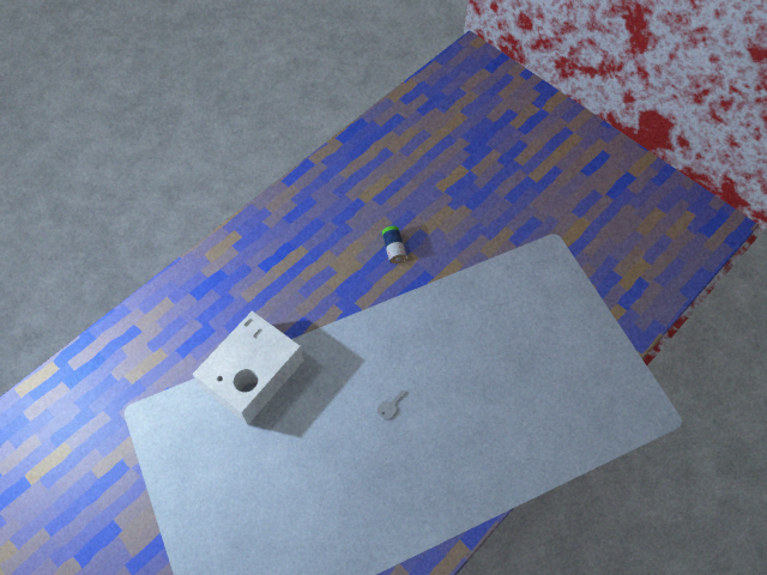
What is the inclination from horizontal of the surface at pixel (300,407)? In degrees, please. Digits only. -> 0
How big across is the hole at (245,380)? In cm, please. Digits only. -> 3.2
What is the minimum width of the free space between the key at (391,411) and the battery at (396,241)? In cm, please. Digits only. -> 19.5
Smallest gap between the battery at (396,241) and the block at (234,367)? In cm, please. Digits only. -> 19.1
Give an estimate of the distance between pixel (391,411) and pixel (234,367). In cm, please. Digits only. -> 21.2
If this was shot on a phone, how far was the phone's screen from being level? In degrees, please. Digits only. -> 28
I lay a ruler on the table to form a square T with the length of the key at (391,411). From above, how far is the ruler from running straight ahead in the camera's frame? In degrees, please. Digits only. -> 48
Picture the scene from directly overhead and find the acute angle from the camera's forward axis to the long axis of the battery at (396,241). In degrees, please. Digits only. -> 14
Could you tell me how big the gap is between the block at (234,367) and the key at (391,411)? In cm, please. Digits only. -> 12.1
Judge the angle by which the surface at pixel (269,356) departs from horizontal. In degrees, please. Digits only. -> 0
